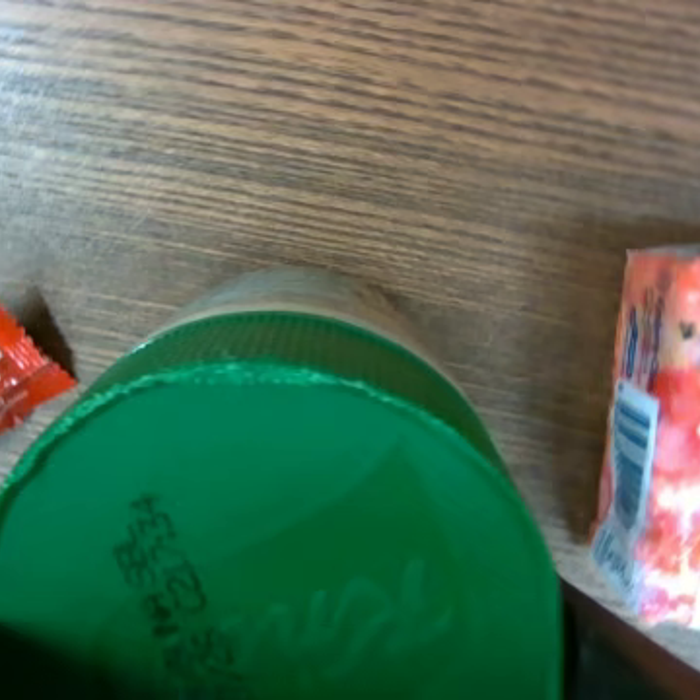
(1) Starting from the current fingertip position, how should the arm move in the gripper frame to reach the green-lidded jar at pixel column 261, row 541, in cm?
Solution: Left by 0.0 cm, up by 2.7 cm, back by 2.2 cm
